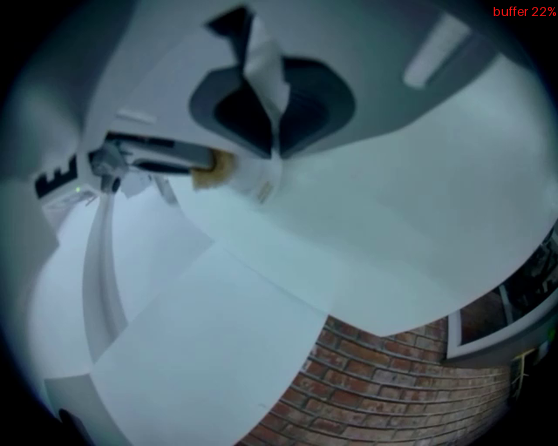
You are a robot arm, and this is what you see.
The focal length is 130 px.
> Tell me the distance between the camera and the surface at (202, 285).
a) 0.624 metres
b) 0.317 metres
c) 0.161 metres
b) 0.317 metres
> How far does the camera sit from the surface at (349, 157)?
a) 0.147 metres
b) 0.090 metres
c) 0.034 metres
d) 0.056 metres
b) 0.090 metres
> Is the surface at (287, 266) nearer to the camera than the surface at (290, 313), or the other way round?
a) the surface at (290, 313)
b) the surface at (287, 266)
b) the surface at (287, 266)
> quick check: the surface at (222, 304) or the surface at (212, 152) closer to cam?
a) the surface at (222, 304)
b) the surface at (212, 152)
b) the surface at (212, 152)
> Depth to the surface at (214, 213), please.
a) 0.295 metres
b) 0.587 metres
a) 0.295 metres
